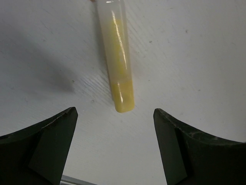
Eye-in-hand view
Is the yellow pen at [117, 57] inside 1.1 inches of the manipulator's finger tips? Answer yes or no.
No.
